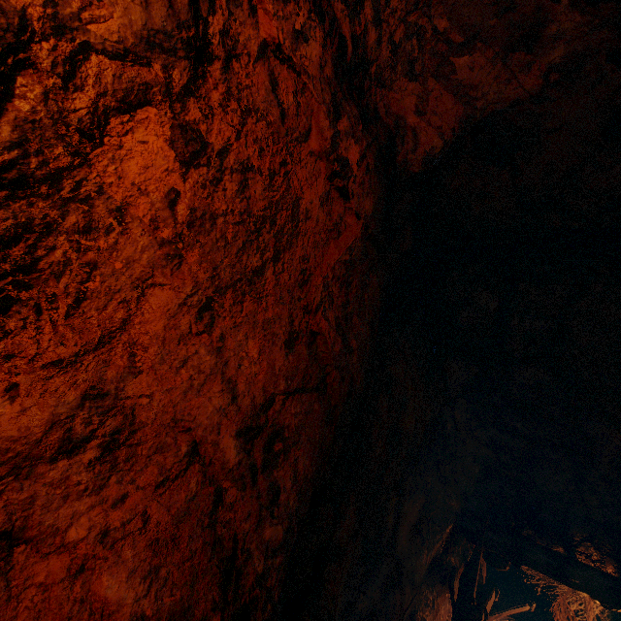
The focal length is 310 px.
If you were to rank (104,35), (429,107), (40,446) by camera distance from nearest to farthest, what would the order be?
(40,446), (104,35), (429,107)

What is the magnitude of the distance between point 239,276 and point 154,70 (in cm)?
92

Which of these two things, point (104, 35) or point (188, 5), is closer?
point (104, 35)

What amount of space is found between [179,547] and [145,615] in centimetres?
18

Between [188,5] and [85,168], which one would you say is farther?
[188,5]

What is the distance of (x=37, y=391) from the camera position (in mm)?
1027

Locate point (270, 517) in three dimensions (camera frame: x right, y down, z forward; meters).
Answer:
(-0.19, 0.97, 1.45)

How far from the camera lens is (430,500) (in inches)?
178

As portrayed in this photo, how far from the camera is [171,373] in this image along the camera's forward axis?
1.31m

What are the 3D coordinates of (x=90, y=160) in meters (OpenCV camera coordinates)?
(-0.82, -0.56, 1.16)

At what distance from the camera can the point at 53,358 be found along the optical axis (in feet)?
3.51

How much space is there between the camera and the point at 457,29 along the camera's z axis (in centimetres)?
242

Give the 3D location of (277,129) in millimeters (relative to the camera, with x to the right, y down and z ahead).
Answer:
(-183, -987, 1694)

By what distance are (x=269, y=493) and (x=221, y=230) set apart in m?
1.28

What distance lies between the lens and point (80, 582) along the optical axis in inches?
37.2

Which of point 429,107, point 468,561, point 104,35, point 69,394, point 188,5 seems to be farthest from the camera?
point 468,561

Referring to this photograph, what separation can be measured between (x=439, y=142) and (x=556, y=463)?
4.93 m

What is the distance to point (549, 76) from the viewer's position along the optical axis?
2.34 meters

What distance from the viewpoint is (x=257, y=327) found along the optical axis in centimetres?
162

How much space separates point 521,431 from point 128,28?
5976 millimetres

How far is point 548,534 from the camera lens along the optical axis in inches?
198

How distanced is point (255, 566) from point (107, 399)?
935 mm

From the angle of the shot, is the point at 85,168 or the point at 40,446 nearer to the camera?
the point at 40,446
